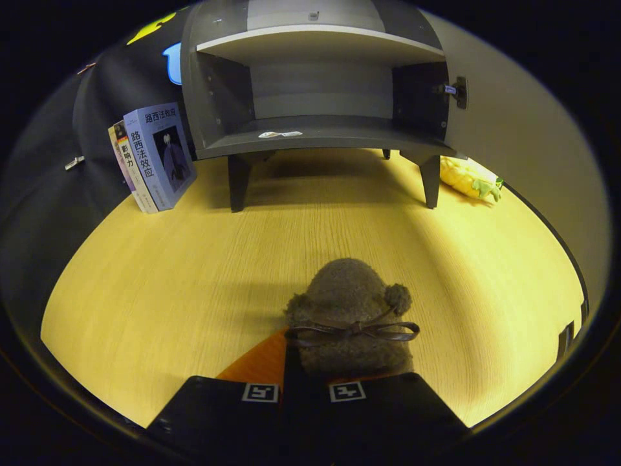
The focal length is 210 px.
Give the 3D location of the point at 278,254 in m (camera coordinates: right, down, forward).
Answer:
(-0.041, 0.031, 0.271)

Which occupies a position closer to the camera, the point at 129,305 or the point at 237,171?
the point at 129,305

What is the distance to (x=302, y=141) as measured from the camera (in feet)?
0.805

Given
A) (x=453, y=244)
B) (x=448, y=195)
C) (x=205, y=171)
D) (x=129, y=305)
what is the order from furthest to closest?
(x=205, y=171), (x=448, y=195), (x=453, y=244), (x=129, y=305)

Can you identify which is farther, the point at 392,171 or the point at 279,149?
the point at 392,171

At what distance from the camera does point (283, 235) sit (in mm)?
300

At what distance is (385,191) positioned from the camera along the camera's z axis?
0.396 meters

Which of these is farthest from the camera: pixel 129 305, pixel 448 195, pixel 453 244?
pixel 448 195

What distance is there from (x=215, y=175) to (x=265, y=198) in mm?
235

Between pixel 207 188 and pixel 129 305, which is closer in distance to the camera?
pixel 129 305

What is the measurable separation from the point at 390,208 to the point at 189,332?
14.19 inches

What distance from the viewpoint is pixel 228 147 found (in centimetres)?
24.8

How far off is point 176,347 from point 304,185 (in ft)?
1.266

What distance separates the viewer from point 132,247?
292 mm

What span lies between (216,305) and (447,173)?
0.510m

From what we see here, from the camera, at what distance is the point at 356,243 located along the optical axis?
0.281 m

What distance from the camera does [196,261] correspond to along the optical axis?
26.4 cm

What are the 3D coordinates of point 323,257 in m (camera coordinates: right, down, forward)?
(0.016, 0.036, 0.263)

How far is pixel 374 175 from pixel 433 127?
0.650ft

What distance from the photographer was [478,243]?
0.268 meters

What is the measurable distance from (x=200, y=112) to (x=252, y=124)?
0.183 metres

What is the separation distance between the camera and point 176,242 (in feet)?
0.980

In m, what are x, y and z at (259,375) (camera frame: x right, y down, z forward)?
(-0.024, 0.078, 0.078)
